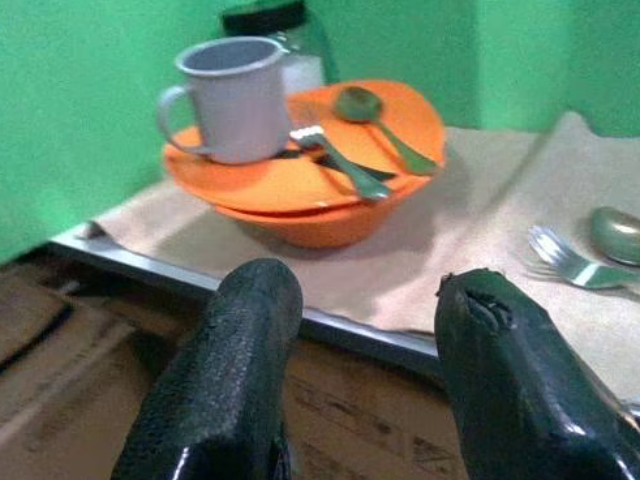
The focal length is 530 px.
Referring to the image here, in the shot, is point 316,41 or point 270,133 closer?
point 270,133

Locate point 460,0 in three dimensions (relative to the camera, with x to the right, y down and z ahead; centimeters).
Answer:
(13.2, -22.5, 49.8)

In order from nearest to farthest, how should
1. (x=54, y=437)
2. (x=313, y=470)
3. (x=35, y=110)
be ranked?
(x=35, y=110) < (x=54, y=437) < (x=313, y=470)

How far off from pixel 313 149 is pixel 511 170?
18.0cm

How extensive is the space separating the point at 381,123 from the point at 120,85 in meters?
0.268

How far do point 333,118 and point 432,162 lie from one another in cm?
13.3

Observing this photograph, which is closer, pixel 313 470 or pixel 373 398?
pixel 373 398

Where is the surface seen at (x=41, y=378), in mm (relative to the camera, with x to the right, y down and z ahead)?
(-311, 155, 589)

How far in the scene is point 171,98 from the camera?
0.387 metres

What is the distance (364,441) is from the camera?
597 mm

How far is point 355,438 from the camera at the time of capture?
60.8cm

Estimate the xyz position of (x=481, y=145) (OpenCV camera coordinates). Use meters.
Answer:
(0.157, -0.092, 0.516)

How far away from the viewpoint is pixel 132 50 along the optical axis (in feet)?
1.711

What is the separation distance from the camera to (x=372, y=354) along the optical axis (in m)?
0.323

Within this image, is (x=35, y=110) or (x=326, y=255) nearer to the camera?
(x=326, y=255)

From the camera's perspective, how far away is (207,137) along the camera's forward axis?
0.405 m

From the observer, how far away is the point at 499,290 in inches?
3.22

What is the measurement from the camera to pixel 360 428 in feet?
1.932

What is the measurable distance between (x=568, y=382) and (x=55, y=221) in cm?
53.0

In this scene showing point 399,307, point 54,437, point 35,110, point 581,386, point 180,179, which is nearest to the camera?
point 581,386

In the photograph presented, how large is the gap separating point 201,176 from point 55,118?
0.189m

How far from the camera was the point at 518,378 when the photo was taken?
6.5cm

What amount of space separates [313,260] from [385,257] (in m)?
0.053
